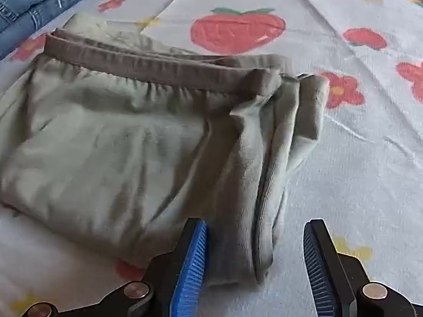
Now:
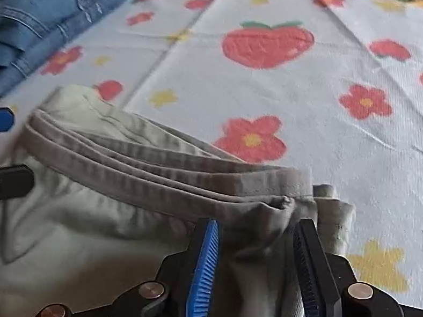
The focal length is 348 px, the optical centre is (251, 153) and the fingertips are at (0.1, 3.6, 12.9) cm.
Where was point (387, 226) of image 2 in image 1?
[355, 222]
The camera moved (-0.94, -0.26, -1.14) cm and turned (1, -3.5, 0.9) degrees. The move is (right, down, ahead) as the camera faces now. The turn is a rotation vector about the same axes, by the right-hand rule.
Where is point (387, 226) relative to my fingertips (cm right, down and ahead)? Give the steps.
In image 1: (355, 222)
Lens distortion: too large to triangulate
Depth by eye ~ 15.2 cm
Right of the camera ~ 6.4 cm
Down from the camera ~ 3.4 cm
From the fingertips = (right, down, depth) - fingertips = (6.4, 3.4, 15.2) - (0.1, 3.6, 12.9) = (6.3, -0.2, 2.3) cm
Would the fingertips close on that exact spot? no
